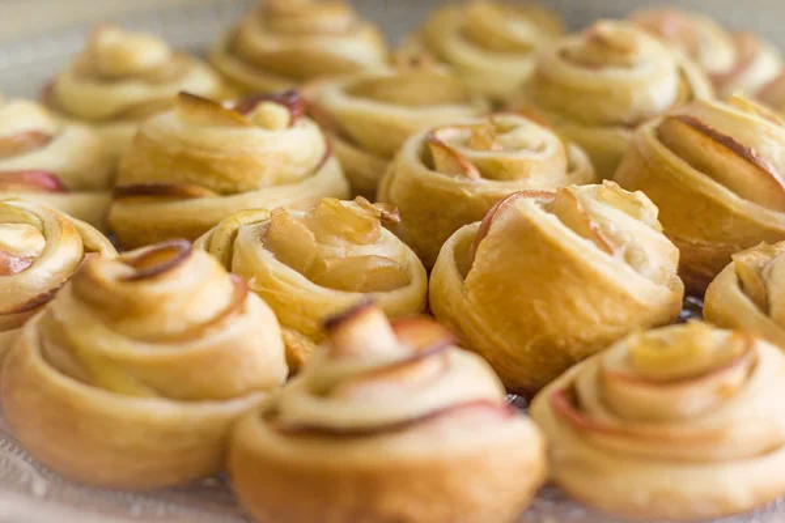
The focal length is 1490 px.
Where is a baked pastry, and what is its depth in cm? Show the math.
Location: (555, 279)
Endpoints: (435, 315), (673, 245)
Apparent size = √((673 − 435)² + (315 − 245)²) = 248 px
Physical size ≈ 6.0 cm
Depth = focal length × physical size ÷ apparent size = 1490 × 6.0 ÷ 248 = 36.0 cm
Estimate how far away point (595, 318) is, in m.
0.36
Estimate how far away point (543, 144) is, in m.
0.42
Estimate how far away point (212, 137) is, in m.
0.41
